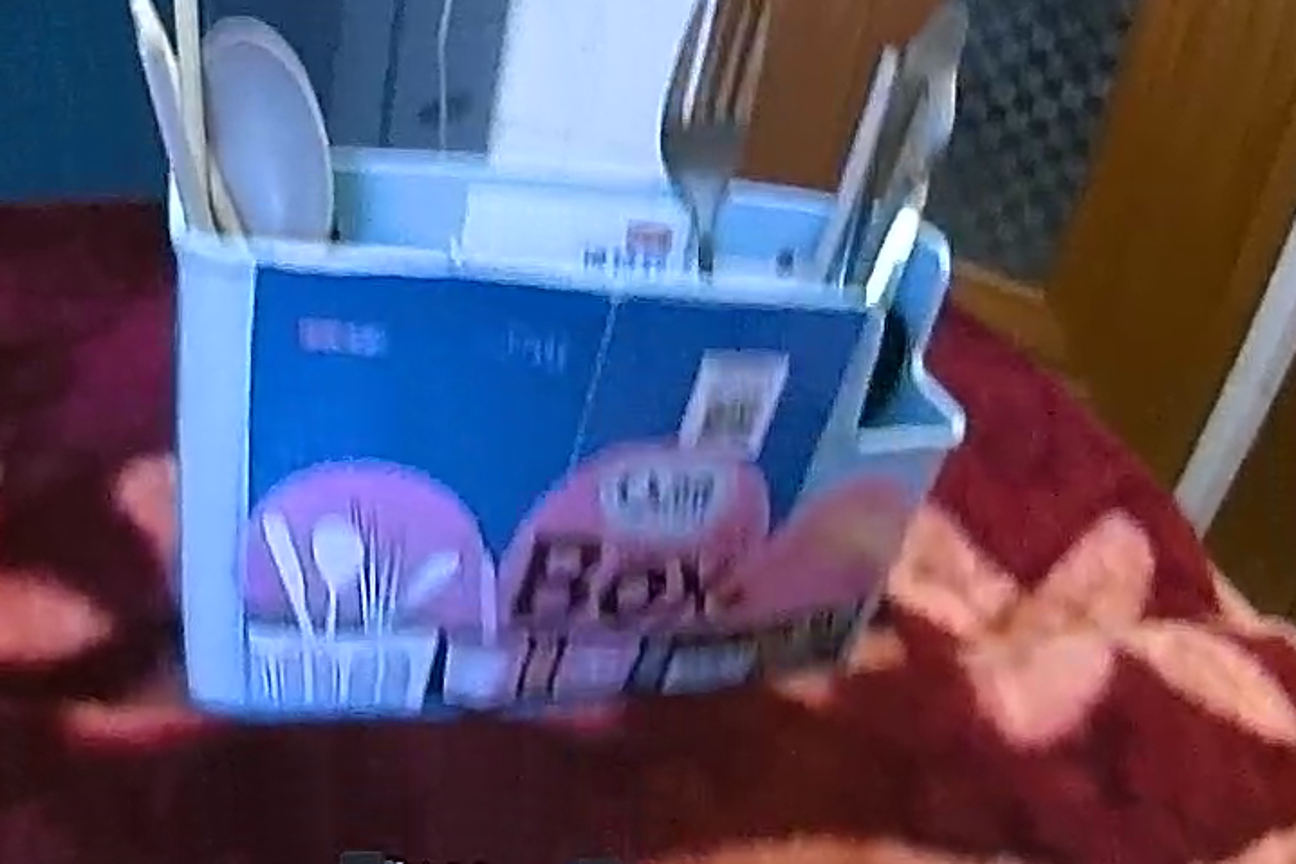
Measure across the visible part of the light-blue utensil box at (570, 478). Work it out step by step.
Actual size ≈ 12.8 cm
Edges: (563, 177), (576, 702)
Size in the image = √((576 - 563)² + (702 - 177)²) = 525 px
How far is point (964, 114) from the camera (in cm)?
131.5
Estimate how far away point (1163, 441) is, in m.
1.44
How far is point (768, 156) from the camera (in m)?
1.43
